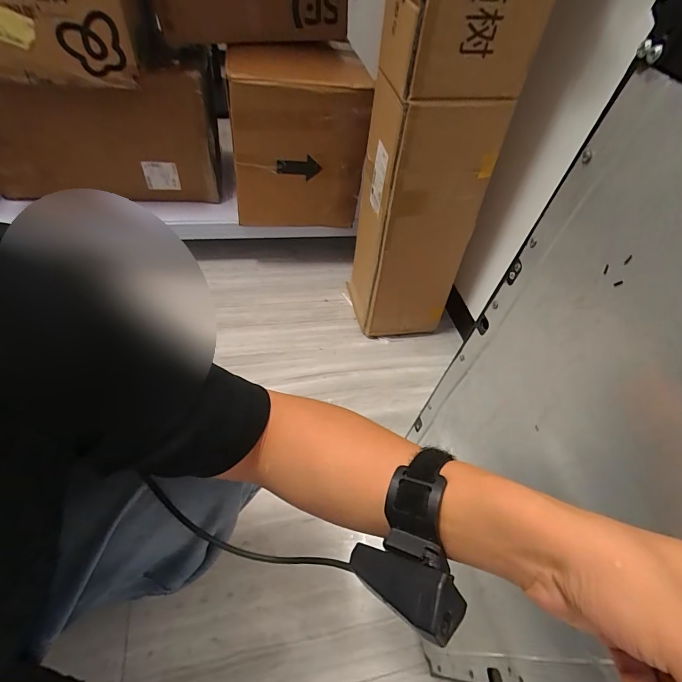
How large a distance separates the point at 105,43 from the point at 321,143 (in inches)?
16.63

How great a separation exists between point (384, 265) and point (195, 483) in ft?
2.008

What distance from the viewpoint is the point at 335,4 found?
2.513 feet

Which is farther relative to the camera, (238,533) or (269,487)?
(238,533)

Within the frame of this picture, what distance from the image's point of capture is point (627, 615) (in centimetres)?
16.1

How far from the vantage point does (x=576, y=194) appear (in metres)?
0.266

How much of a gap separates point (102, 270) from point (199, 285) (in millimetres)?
696

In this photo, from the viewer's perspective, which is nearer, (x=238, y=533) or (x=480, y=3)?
(x=480, y=3)

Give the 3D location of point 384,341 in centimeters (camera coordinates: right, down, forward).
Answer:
(11.4, 0.1, 98.7)

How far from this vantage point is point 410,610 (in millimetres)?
210

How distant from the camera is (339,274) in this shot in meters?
1.113

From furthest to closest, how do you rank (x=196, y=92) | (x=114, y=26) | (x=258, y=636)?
(x=196, y=92) → (x=114, y=26) → (x=258, y=636)

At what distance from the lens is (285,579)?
0.637 meters

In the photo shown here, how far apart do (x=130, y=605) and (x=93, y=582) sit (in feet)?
1.020

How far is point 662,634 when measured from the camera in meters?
0.154

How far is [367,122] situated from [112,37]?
0.493 meters

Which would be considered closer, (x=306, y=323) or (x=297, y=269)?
(x=306, y=323)

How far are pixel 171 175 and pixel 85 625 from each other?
3.045 feet

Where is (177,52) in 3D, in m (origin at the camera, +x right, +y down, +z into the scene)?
(-0.388, -0.683, 0.894)

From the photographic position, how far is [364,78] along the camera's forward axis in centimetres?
78.5

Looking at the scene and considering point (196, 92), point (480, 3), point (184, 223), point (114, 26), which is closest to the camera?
point (480, 3)

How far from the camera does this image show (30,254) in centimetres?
32.4

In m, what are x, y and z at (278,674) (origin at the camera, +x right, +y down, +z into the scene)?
(-0.094, 0.500, 0.566)
